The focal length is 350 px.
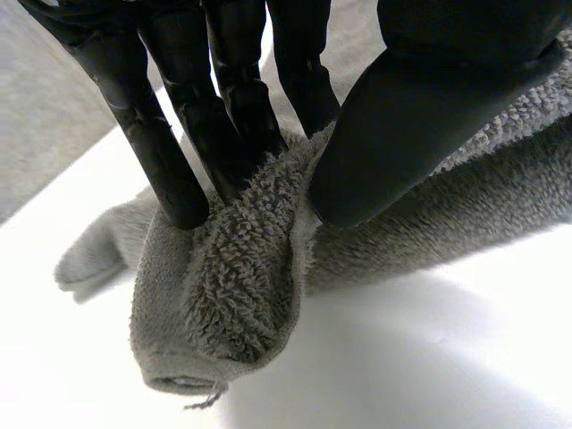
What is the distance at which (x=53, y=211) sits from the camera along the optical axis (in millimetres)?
464

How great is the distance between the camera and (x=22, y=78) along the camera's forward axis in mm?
520

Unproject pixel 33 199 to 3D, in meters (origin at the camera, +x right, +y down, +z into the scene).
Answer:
(-0.396, -0.028, 0.543)

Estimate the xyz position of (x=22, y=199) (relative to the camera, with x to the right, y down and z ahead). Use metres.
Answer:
(-0.418, -0.028, 0.550)

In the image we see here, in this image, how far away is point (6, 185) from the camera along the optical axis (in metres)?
0.53

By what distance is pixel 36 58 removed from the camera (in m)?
0.53

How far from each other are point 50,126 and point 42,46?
11.7cm

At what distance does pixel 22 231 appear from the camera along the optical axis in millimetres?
463

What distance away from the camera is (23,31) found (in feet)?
1.68

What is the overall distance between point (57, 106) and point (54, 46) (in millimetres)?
90

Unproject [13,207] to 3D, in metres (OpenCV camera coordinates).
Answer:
(-0.428, -0.015, 0.544)

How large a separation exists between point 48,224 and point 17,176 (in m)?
0.18

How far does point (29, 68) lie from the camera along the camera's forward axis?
524 millimetres

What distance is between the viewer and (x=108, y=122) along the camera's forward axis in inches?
24.05

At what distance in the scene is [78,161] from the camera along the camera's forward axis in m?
0.57
